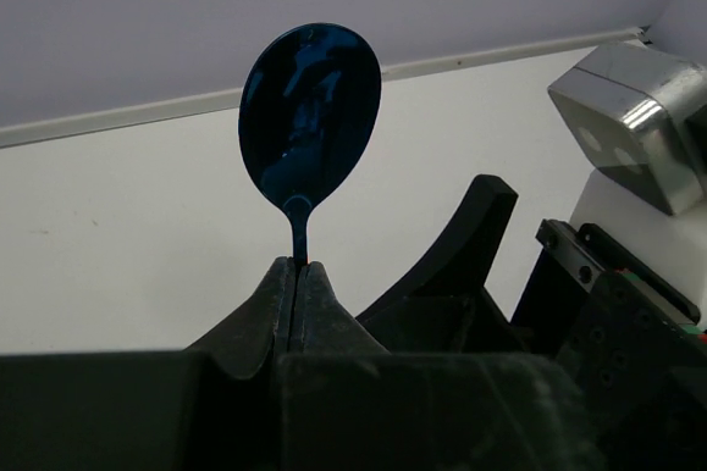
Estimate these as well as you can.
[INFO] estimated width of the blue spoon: 1.4 inches
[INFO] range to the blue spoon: 5.1 inches
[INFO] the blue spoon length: 2.1 inches
